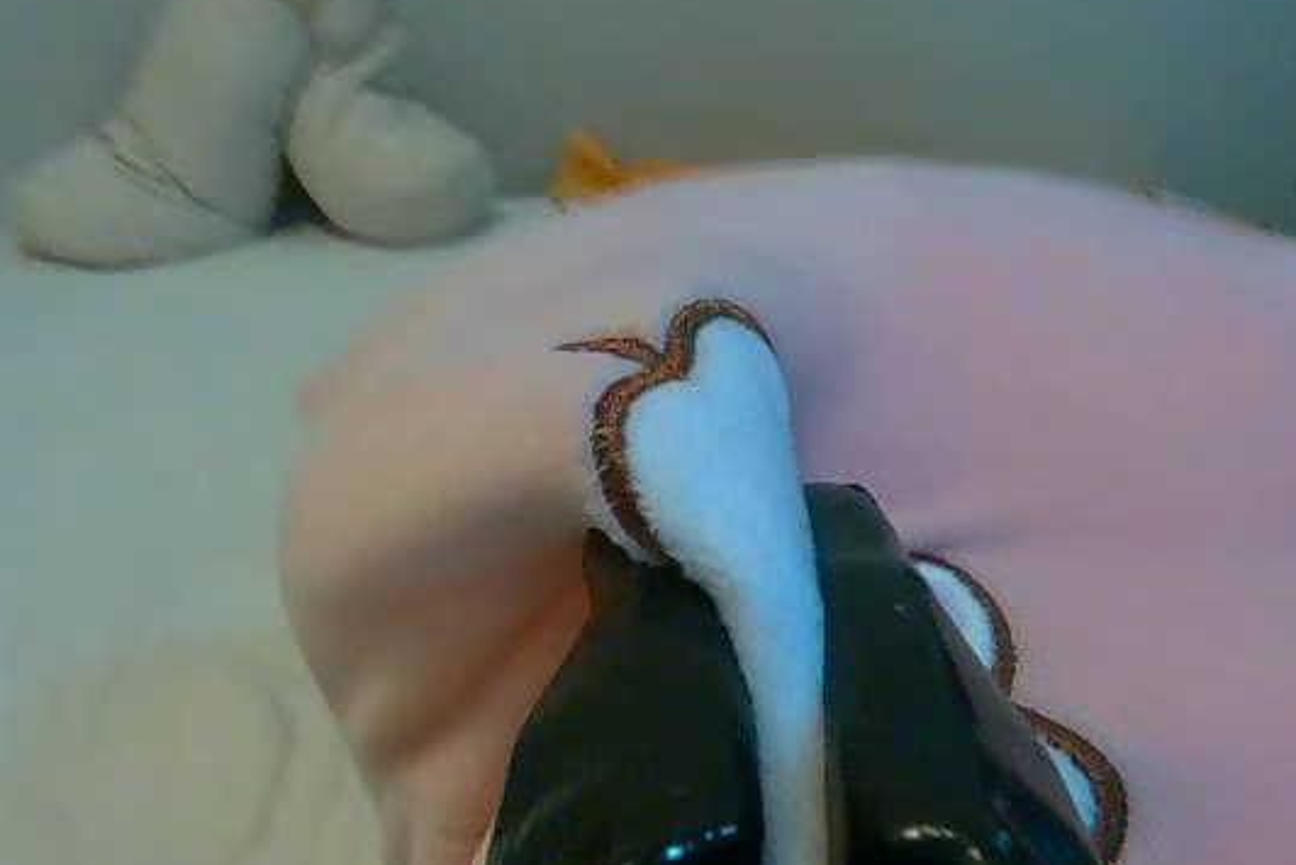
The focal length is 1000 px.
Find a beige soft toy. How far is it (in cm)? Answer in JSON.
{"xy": [398, 176], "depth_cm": 96.3}
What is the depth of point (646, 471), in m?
0.070
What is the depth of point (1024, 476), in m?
0.120
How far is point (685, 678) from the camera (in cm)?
6.1
